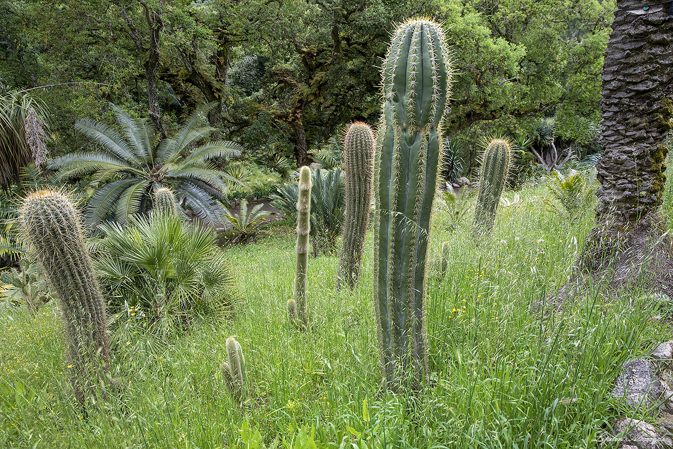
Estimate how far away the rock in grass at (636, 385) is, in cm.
183.5
